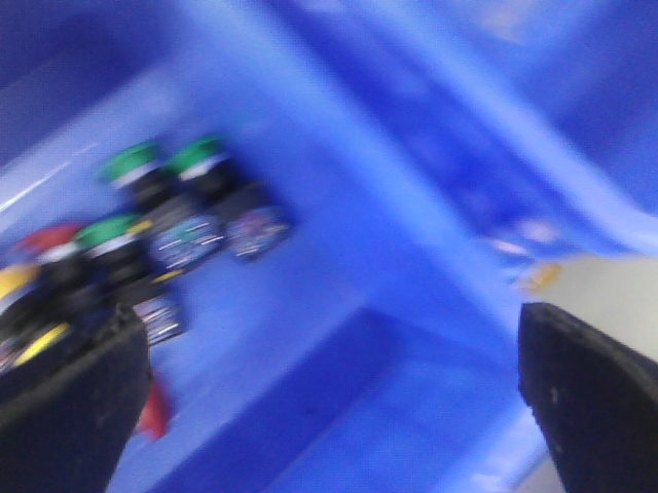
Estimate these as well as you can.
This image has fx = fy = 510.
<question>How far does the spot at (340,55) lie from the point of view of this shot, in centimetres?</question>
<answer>Approx. 24.0 cm</answer>
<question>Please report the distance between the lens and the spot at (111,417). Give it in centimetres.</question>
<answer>Approx. 8.8 cm</answer>
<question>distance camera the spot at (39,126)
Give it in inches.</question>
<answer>Approx. 12.7 in</answer>
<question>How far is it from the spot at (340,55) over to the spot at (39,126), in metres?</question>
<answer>Approx. 0.206 m</answer>
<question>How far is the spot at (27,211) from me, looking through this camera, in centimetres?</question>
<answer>Approx. 31.2 cm</answer>
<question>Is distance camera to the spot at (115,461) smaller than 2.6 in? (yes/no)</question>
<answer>No</answer>
